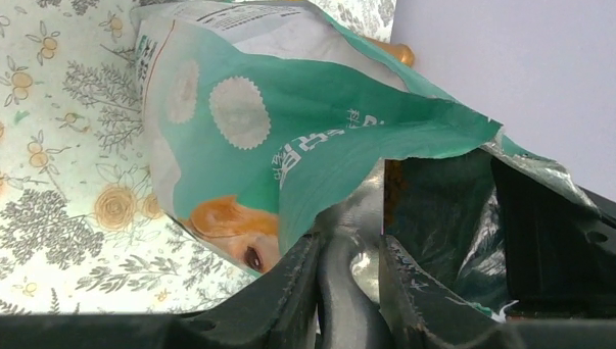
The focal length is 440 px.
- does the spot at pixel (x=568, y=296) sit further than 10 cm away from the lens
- Yes
